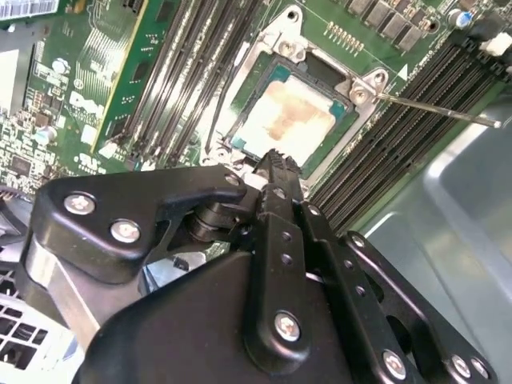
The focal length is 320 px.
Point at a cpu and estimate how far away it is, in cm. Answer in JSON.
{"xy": [283, 121], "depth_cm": 17.4}
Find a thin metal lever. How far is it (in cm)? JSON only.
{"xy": [441, 112], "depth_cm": 12.7}
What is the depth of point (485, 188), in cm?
16.1
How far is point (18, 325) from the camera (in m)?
0.220
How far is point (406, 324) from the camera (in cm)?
9.7
